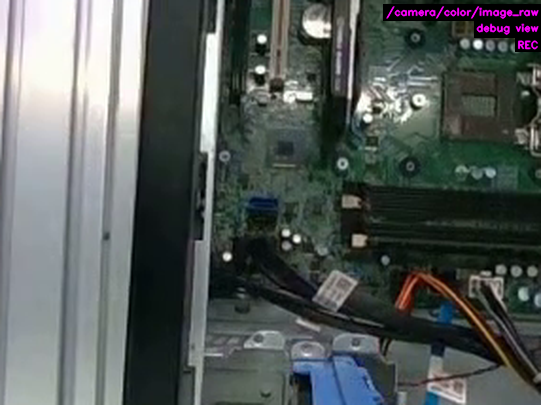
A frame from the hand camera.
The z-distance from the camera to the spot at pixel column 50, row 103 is 17.7 inches.
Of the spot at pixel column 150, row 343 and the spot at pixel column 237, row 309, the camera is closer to the spot at pixel column 150, row 343.
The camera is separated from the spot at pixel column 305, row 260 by 16.4 inches.
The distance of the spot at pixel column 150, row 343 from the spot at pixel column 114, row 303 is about 7.2 inches.
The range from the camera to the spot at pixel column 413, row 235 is 16.2 inches.
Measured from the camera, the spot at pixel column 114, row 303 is 17.1 inches away.
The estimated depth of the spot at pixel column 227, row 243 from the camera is 16.3 inches.
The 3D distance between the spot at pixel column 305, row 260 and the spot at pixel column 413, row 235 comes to 2.4 inches.
